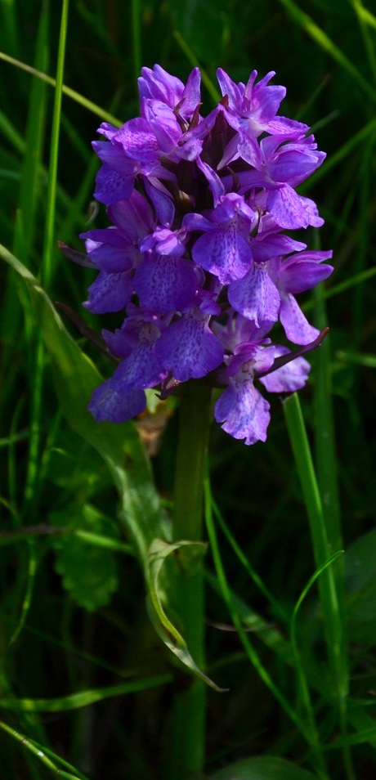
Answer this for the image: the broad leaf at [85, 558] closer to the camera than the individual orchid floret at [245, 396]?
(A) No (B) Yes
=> A
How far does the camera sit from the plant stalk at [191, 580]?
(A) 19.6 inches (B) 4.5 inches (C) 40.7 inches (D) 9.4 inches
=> D
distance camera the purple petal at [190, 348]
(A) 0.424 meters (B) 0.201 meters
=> B
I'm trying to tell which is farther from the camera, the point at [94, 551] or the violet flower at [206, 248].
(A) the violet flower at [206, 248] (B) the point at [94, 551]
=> B
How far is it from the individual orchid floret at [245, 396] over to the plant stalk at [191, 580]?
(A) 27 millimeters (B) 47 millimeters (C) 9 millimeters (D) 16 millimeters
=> B
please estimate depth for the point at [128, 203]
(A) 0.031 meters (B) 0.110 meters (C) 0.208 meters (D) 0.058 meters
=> C
